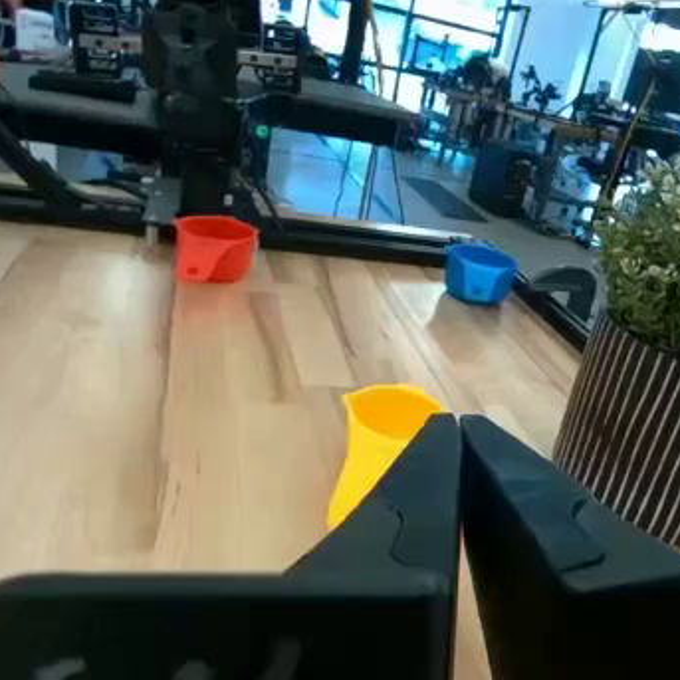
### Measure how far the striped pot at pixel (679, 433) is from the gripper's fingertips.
Something like 29.3cm.

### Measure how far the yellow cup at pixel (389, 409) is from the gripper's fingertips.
Something like 31.3cm.

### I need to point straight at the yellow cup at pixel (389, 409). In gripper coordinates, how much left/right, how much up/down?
Go 2.0cm to the left and 14.2cm down.

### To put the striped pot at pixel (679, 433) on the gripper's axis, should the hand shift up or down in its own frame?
It's down.

